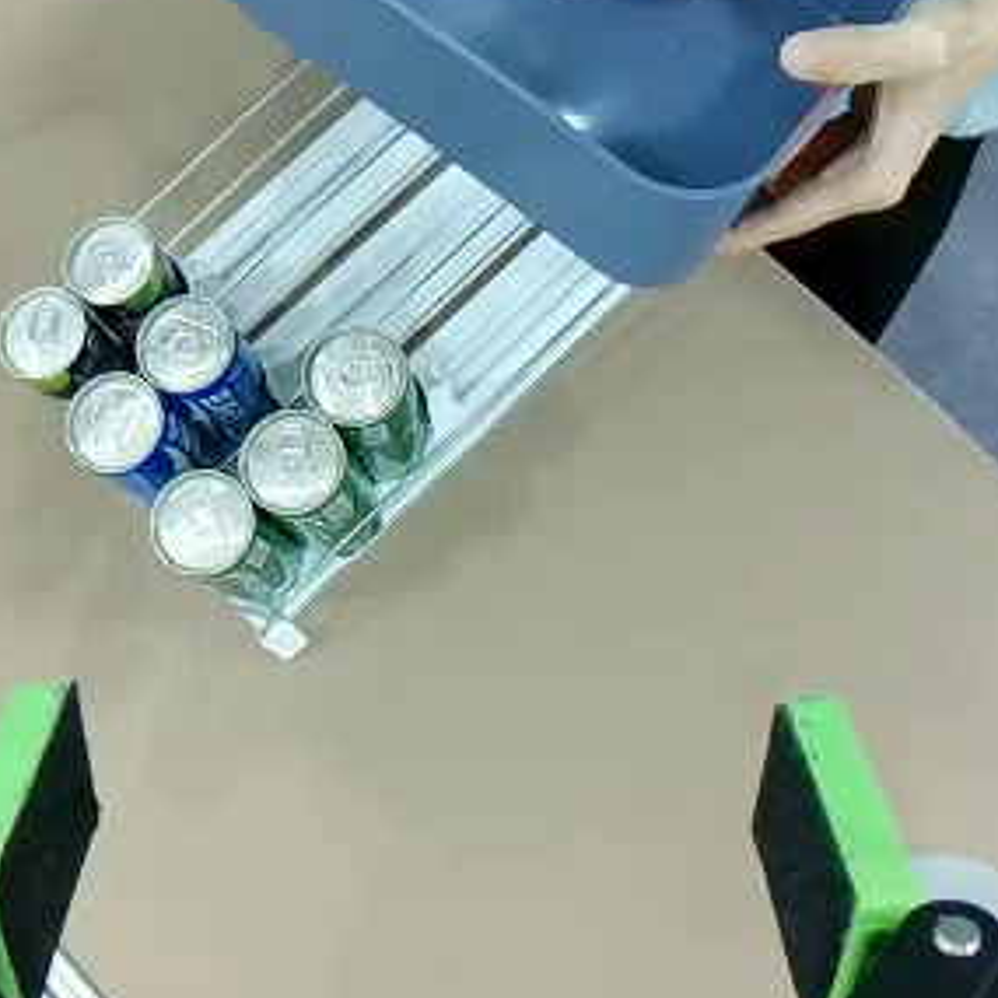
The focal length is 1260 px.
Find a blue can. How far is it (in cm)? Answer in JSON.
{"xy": [190, 355], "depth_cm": 62.3}
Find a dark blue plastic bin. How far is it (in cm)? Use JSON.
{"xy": [621, 103], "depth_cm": 56.0}
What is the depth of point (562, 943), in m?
0.654
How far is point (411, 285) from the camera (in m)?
0.769
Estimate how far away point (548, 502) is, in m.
0.726
